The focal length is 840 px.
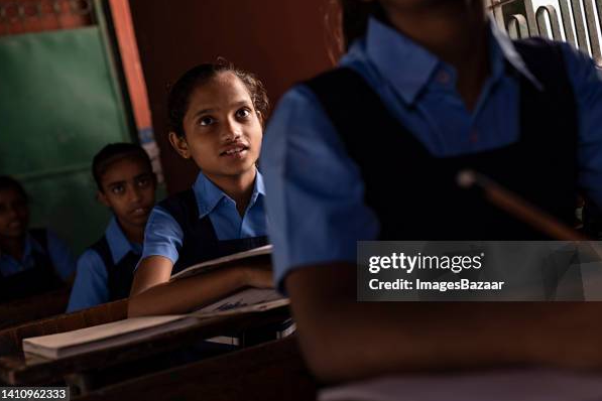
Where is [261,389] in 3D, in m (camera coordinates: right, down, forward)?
(-0.07, 0.36, 1.58)

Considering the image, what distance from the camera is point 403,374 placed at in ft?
2.69

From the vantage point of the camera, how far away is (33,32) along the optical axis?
213 inches

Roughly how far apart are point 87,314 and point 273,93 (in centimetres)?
222

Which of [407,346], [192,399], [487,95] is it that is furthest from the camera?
[192,399]

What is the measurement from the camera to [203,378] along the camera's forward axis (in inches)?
59.5

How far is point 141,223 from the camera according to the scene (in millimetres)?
3594

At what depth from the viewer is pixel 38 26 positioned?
544cm

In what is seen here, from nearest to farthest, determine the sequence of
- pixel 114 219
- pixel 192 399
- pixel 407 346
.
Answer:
pixel 407 346 < pixel 192 399 < pixel 114 219

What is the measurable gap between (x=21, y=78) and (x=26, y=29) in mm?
315

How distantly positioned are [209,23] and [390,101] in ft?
11.5

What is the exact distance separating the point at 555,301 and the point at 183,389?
805 millimetres

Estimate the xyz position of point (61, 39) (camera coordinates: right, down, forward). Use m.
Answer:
(-1.57, -1.05, 5.46)

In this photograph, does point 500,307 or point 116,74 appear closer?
point 500,307

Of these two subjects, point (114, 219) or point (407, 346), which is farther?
point (114, 219)

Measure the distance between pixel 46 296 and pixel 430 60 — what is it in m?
2.76

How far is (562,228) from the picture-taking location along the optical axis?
0.82 meters

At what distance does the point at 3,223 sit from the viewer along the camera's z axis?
4.85 m

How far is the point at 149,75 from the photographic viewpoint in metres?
5.05

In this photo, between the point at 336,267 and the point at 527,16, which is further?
the point at 527,16

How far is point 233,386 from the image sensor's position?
1.55m

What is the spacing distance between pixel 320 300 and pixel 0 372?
0.85 metres

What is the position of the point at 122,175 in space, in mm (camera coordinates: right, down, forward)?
(-792, -110, 3708)
